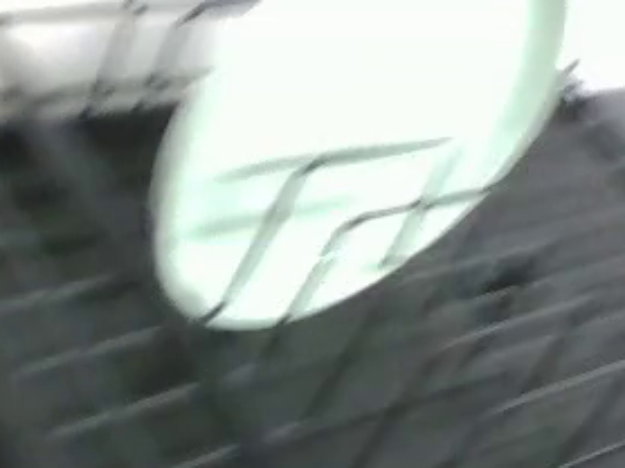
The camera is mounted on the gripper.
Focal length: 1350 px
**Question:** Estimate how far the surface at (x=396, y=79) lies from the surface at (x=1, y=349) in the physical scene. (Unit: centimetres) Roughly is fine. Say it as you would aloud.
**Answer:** nineteen centimetres

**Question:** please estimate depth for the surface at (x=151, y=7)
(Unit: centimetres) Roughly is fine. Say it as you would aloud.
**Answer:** sixty-two centimetres

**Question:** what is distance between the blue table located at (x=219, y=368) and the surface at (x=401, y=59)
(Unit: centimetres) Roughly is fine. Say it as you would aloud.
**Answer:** not in this picture

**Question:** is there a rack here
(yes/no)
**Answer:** yes

